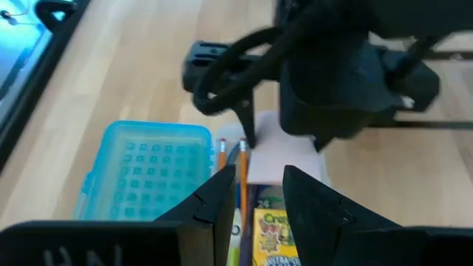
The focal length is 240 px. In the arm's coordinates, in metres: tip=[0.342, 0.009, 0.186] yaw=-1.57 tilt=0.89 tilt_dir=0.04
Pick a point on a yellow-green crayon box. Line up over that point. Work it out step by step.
Yellow-green crayon box: at (275, 251)
Going straight down, the gripper lands at: (257, 233)
Gap right in the picture ≈ 0.016 m
Gap up in the picture ≈ -0.017 m
Picture right, in the arm's axes = (cos(yaw), sin(yaw)) = (cos(-1.57), sin(-1.57)) = (0.001, -1.000)
Picture up, in the arm's axes = (-sin(yaw), cos(yaw)) = (1.000, 0.001)
Move = gap right * picture right + gap up * picture up = 0.016 * (0.001, -1.000) + (-0.017) * (1.000, 0.001) = (-0.017, -0.016) m
Goal = tip + move = (0.342, 0.009) + (-0.017, -0.016) = (0.325, -0.007) m
Length of the move = sqrt((-0.017)^2 + (-0.016)^2) = 0.023 m
Lined up before the move (within 0.02 m)? 0.023 >= 0.02, so no
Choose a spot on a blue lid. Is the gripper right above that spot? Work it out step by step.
Blue lid: at (151, 165)
Going straight down, the gripper lands at: (257, 233)
Gap right in the picture ≈ -0.135 m
Gap up in the picture ≈ 0.087 m
Picture right, in the arm's axes = (cos(yaw), sin(yaw)) = (cos(-1.57), sin(-1.57)) = (0.001, -1.000)
Picture up, in the arm's axes = (-sin(yaw), cos(yaw)) = (1.000, 0.001)
Move = gap right * picture right + gap up * picture up = -0.135 * (0.001, -1.000) + 0.087 * (1.000, 0.001) = (0.087, 0.135) m
Goal = tip + move = (0.342, 0.009) + (0.087, 0.135) = (0.429, 0.144) m
Length of the move = sqrt(0.087^2 + 0.135^2) = 0.161 m
Lined up (within 0.02 m)? 0.161 >= 0.02, so no
